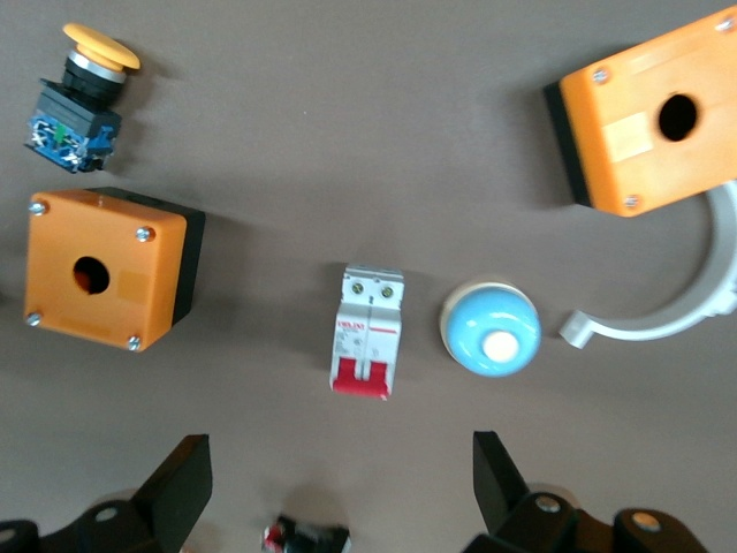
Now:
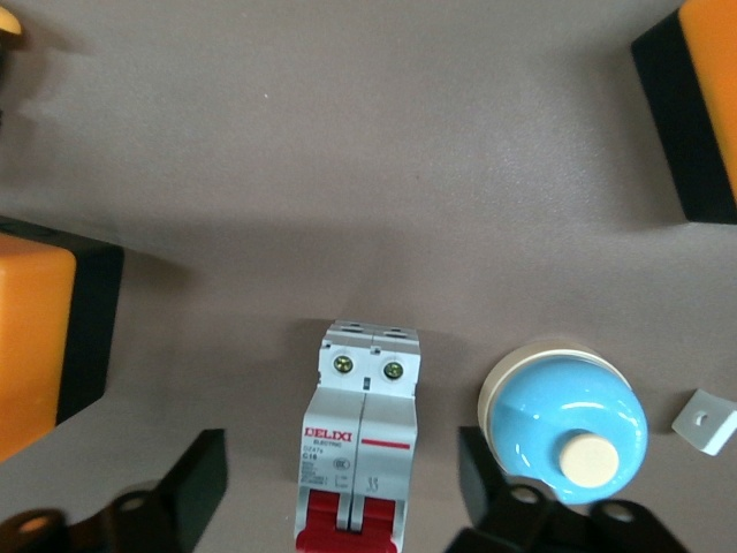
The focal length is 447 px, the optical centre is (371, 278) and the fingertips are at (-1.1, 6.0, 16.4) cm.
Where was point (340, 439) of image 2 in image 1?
[357, 328]
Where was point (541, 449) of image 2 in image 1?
[474, 341]
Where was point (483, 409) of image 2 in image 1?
[442, 320]
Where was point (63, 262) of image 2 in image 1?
[181, 223]
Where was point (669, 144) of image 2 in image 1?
[563, 155]
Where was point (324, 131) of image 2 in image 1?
[343, 138]
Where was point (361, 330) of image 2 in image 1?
[366, 268]
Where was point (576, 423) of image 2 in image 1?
[496, 326]
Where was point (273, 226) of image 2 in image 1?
[308, 200]
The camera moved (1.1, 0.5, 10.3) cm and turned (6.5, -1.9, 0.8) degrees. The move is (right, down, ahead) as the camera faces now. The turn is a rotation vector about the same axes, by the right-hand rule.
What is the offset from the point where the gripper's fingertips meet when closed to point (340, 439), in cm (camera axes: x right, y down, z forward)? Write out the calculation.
In image 1: (357, 328)
Lens distortion: small
Without the rotation = (357, 328) rotated by (-6.5, 1.9, -0.8) degrees = (373, 380)
Shift in y = 380 - 439 = -59 px
Pixels from centre = 380 - 278 = 102 px
Depth = (focal length · move down - pixels from centre · move ahead) / shift = (447 · 0.5 - 102 · 10.3) / (-59) = (223.5 - 1050.6) / (-59) = -827.1 / (-59) = 14.0 cm
Right of the camera = (x - centre x) · depth / focal length = (340 - 371) · 14.0 / 447 = -1.0 cm
Down from the camera = (y - centre y) · depth / focal length = (439 - 278) · 14.0 / 447 = 5.0 cm
Offset = (right, down, depth) - fingertips = (-1.0, 5.0, 14.0) - (-1.1, 6.0, 16.4) = (0.1, -1.0, -2.4) cm
Between the fingers? maybe
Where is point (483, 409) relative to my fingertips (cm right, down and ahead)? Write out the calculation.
In image 1: (442, 320)
Lens distortion: small
Without the rotation = (442, 320) rotated by (-6.5, 1.9, -0.8) degrees = (460, 371)
Shift in y = 371 - 409 = -38 px
Pixels from centre = 371 - 278 = 93 px
Depth = (focal length · move down - pixels from centre · move ahead) / shift = (447 · 0.5 - 93 · 10.3) / (-38) = (223.5 - 957.9) / (-38) = -734.4 / (-38) = 19.3 cm
Right of the camera = (x - centre x) · depth / focal length = (483 - 371) · 19.3 / 447 = 4.8 cm
Down from the camera = (y - centre y) · depth / focal length = (409 - 278) · 19.3 / 447 = 5.7 cm
Offset = (right, down, depth) - fingertips = (4.8, 5.7, 19.3) - (-1.1, 6.0, 16.4) = (5.9, -0.3, 2.9) cm
Between the fingers? no
